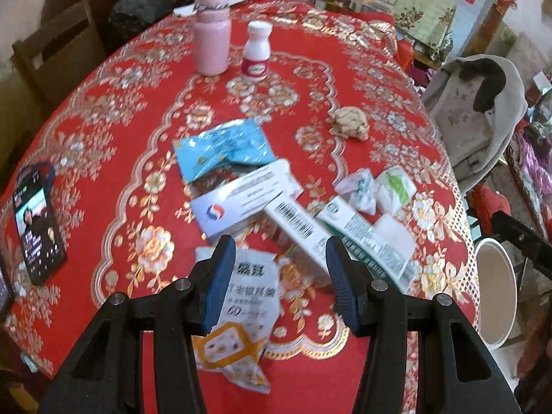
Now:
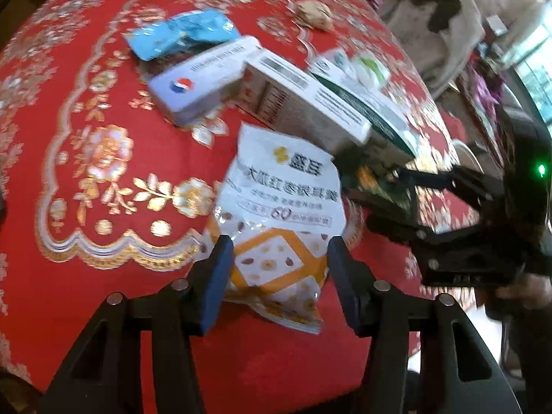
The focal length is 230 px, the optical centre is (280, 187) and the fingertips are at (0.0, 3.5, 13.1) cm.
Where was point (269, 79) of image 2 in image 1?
[281, 226]
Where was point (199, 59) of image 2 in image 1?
[233, 184]
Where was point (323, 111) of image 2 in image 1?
[318, 261]
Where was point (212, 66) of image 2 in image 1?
[243, 195]
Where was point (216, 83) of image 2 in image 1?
[243, 215]
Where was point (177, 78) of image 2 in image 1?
[213, 204]
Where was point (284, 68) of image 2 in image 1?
[295, 216]
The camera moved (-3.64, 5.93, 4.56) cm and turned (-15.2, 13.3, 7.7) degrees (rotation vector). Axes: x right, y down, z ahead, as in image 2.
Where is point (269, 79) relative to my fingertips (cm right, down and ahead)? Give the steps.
Match in image 1: (281, 226)
Lens distortion: too large to triangulate
Depth by eye: about 14.6 cm
Right of the camera: about -0.7 cm
Down from the camera: about -7.4 cm
Offset = (right, down, depth) - fingertips = (-0.7, -7.4, 14.6) - (0.0, 3.5, 13.1) = (-0.7, -10.9, 1.5) cm
Between the fingers? no
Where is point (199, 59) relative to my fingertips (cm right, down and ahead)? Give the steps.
Match in image 1: (233, 184)
Lens distortion: too large to triangulate
Depth by eye: about 16.9 cm
Right of the camera: about -7.0 cm
Down from the camera: about -11.1 cm
Offset = (right, down, depth) - fingertips = (-7.0, -11.1, 16.9) - (0.0, 3.5, 13.1) = (-7.0, -14.6, 3.8) cm
Between the fingers? no
